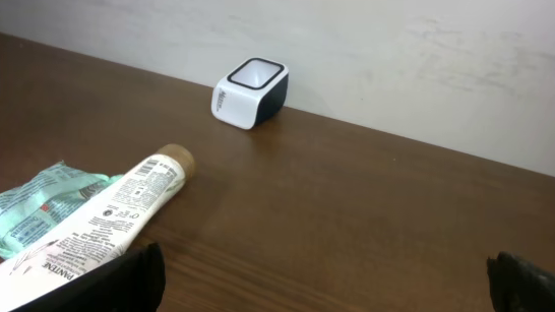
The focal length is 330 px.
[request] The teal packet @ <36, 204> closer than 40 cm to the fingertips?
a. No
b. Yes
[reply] b
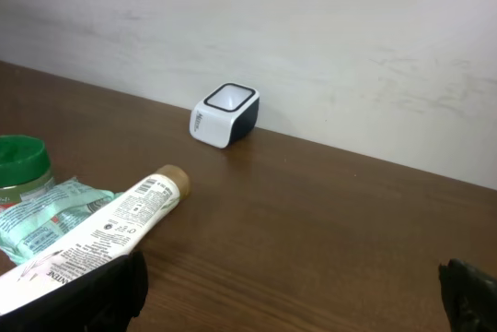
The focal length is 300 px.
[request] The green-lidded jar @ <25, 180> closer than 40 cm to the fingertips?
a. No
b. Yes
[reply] b
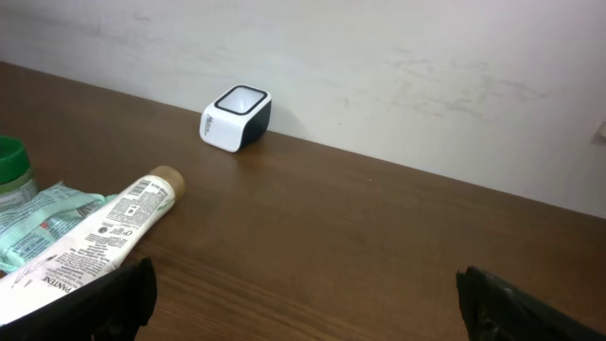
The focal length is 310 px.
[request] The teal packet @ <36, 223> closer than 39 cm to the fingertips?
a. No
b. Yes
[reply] b
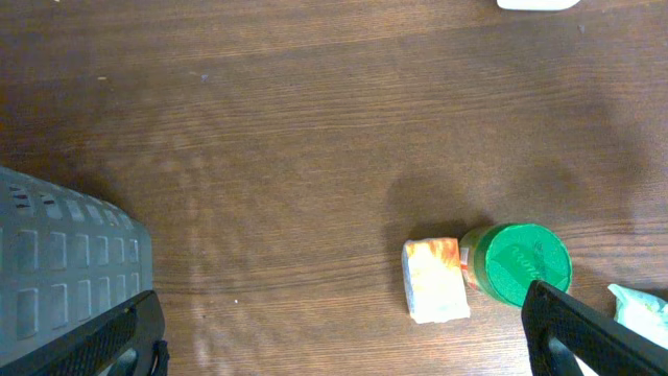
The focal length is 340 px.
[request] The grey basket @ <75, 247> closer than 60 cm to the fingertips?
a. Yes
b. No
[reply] a
